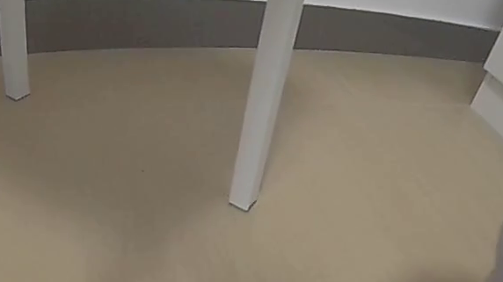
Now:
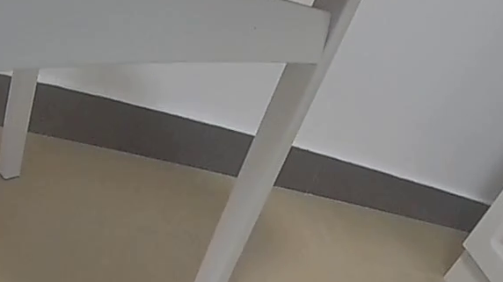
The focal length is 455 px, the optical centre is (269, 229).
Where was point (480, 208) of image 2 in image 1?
[491, 35]
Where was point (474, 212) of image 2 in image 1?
[485, 40]
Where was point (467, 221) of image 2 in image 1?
[480, 51]
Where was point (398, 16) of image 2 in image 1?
out of view
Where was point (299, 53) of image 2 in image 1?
out of view
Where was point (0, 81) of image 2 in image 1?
out of view
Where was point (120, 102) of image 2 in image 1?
out of view
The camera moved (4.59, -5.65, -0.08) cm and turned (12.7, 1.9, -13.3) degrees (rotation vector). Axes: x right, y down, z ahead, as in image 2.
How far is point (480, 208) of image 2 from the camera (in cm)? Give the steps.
In image 1: (491, 35)
Lens distortion: too large to triangulate
Depth ≈ 108.9 cm
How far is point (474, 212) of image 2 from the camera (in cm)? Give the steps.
In image 1: (485, 40)
Lens distortion: too large to triangulate
Depth ≈ 109.0 cm
